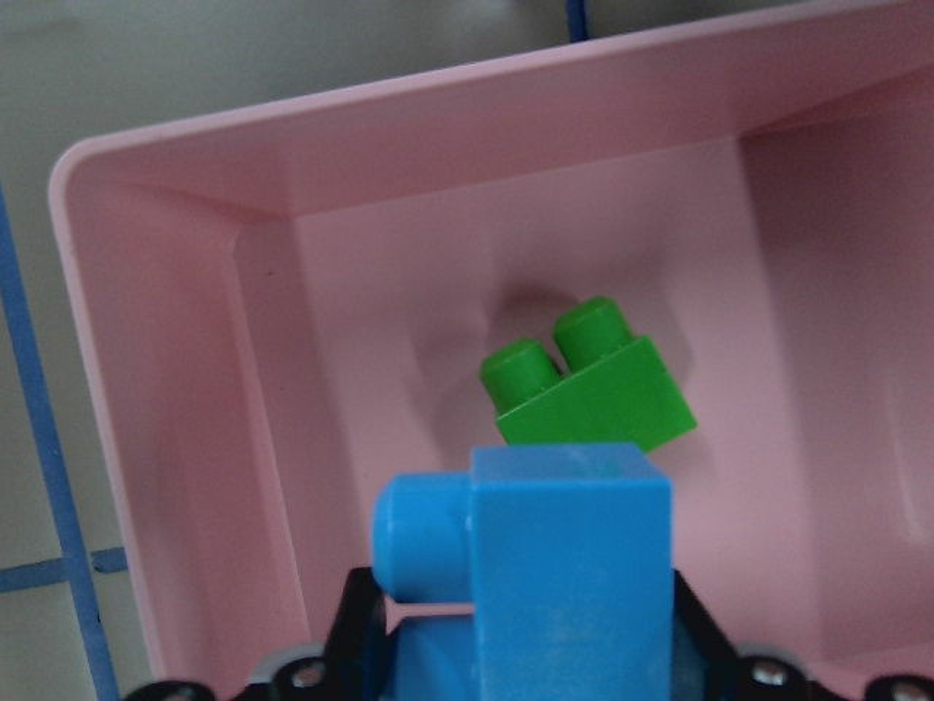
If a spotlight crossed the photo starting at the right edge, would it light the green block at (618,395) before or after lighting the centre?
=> before
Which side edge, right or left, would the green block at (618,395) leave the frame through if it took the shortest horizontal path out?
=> right
